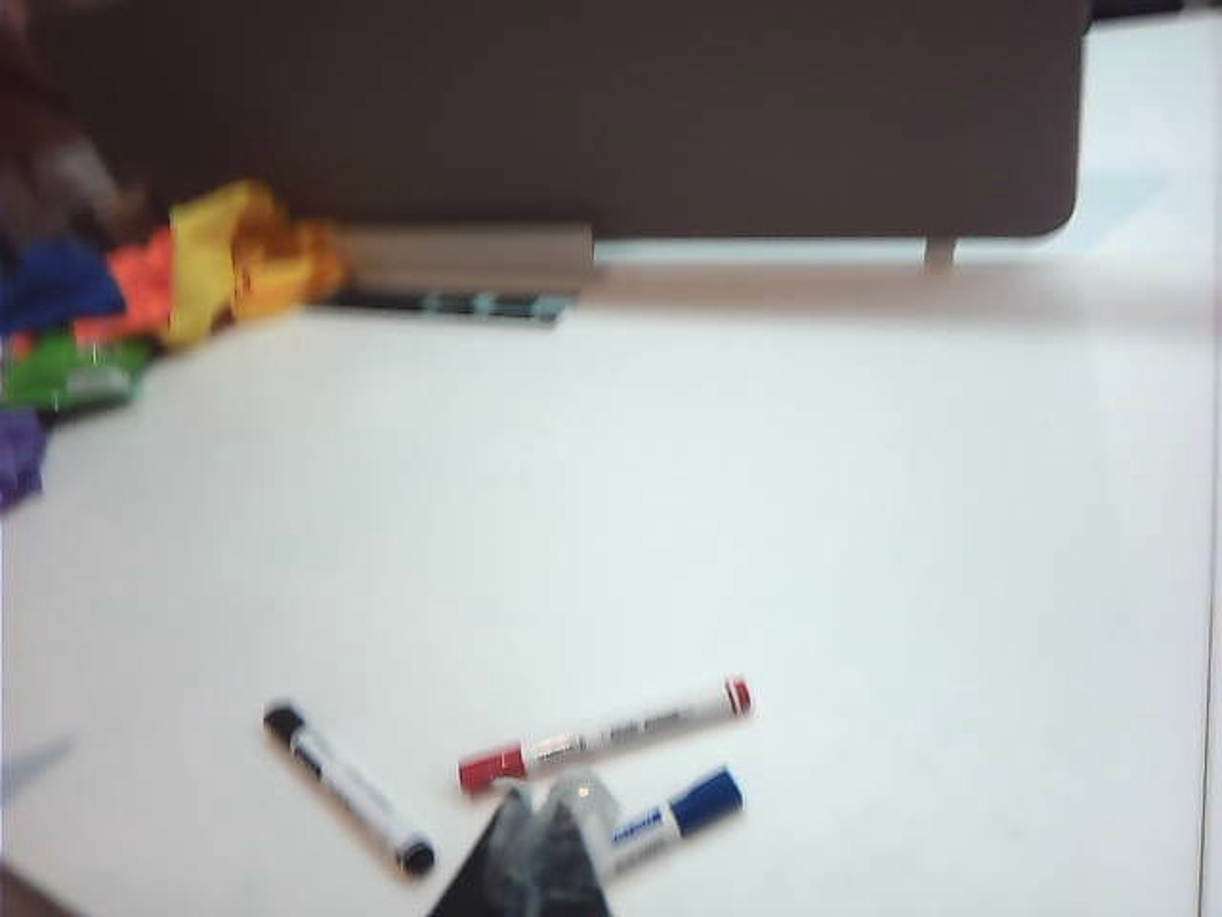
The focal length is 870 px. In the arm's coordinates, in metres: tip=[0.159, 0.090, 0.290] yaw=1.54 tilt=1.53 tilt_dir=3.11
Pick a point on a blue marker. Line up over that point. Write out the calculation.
Blue marker: pixel (671, 809)
Going straight down, the gripper lands: below the picture
Offset right in the picture: about -0.025 m
Offset up in the picture: about 0.174 m
Picture right, in the arm's axes = (cos(yaw), sin(yaw)) = (cos(1.54), sin(1.54)) = (0.031, 1.000)
Picture up, in the arm's axes = (-sin(yaw), cos(yaw)) = (-1.000, 0.031)
Move = offset right * picture right + offset up * picture up = -0.025 * (0.031, 1.000) + 0.174 * (-1.000, 0.031) = (-0.175, -0.020) m
Target = tip + move = (0.159, 0.090) + (-0.175, -0.020) = (-0.016, 0.070) m
Length of the move = sqrt((-0.175)^2 + (-0.020)^2) = 0.176 m
Lined up already (within 0.02 m)? 0.176 >= 0.02, so no
